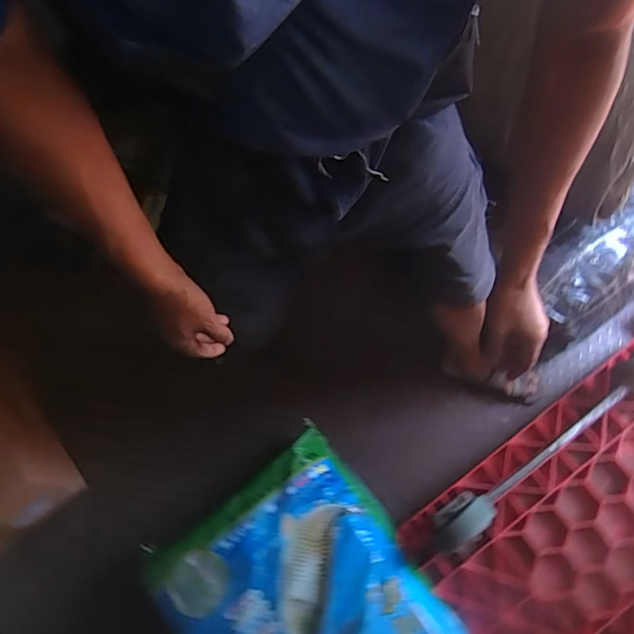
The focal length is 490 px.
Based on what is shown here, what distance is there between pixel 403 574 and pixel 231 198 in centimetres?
85.5

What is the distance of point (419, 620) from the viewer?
3.210ft

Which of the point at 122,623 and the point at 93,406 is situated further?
the point at 93,406

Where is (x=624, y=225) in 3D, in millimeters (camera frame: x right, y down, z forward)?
(709, -210, 1031)

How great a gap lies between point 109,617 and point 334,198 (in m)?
1.265

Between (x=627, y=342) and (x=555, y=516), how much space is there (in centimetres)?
53.2

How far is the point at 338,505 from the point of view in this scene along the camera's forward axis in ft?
3.550

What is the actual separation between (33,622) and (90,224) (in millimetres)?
1058

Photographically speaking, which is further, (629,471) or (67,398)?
(67,398)

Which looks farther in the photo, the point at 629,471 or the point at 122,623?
the point at 122,623

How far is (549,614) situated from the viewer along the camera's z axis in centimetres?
102.8

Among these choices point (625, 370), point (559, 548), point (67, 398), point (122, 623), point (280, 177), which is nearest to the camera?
point (280, 177)

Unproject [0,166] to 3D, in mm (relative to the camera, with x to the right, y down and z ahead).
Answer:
(-787, -377, 1431)

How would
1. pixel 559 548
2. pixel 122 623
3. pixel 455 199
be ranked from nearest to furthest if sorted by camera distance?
1. pixel 455 199
2. pixel 559 548
3. pixel 122 623

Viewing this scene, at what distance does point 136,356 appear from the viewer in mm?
1595

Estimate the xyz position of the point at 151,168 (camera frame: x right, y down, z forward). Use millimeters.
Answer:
(-182, -169, 615)

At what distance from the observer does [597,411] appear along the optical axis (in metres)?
1.110

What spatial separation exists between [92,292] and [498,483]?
1.266 m

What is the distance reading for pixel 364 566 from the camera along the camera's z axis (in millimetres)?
1018

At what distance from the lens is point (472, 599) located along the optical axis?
3.351 ft

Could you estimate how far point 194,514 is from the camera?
4.816ft

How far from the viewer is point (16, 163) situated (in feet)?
4.742

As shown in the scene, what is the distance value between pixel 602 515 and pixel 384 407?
0.614m
